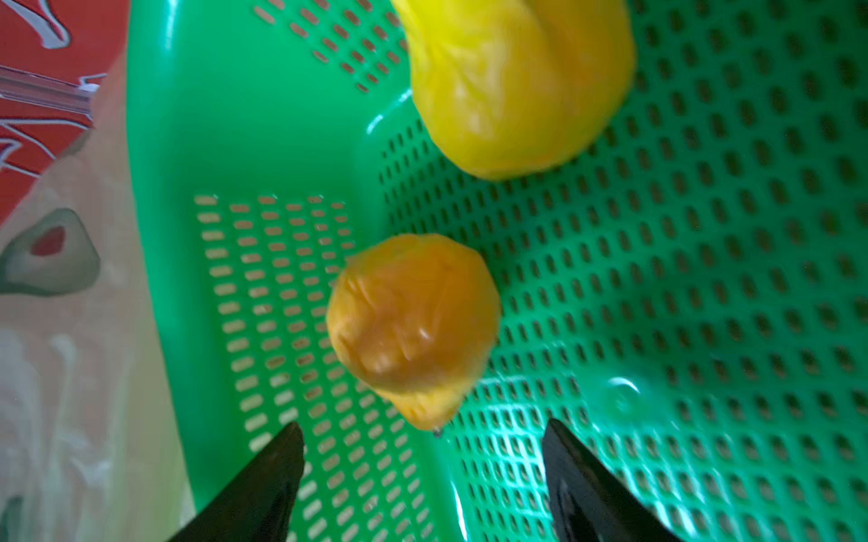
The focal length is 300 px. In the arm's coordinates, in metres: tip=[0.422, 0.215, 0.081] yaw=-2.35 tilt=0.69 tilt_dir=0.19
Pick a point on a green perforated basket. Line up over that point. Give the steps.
Green perforated basket: at (676, 258)
Going straight down, the gripper lands at: (463, 401)
Offset right in the picture ≈ 0.063 m
Offset up in the picture ≈ 0.052 m
Picture right, in the arm's axes = (cos(yaw), sin(yaw)) = (cos(-2.35), sin(-2.35)) = (-0.703, -0.711)
Picture up, in the arm's axes = (-sin(yaw), cos(yaw)) = (0.711, -0.703)
Move = offset right · picture right + offset up · picture up = 0.063 · (-0.703, -0.711) + 0.052 · (0.711, -0.703) = (-0.007, -0.081) m
New position = tip + move = (0.422, 0.215) + (-0.007, -0.081) = (0.415, 0.134) m
Distance to move = √((-0.007)² + (-0.081)²) = 0.081 m
Lined up already (within 0.02 m)? 0.081 ≥ 0.02, so no
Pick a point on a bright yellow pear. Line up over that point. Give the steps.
Bright yellow pear: at (522, 70)
Going straight down, the gripper lands at: (463, 401)
Offset right in the picture ≈ 0.025 m
Offset up in the picture ≈ 0.099 m
Picture right, in the arm's axes = (cos(yaw), sin(yaw)) = (cos(-2.35), sin(-2.35)) = (-0.703, -0.711)
Picture up, in the arm's axes = (-sin(yaw), cos(yaw)) = (0.711, -0.703)
Move = offset right · picture right + offset up · picture up = 0.025 · (-0.703, -0.711) + 0.099 · (0.711, -0.703) = (0.053, -0.087) m
New position = tip + move = (0.422, 0.215) + (0.053, -0.087) = (0.475, 0.128) m
Distance to move = √(0.053² + (-0.087)²) = 0.102 m
Lined up already (within 0.02 m)? 0.102 ≥ 0.02, so no
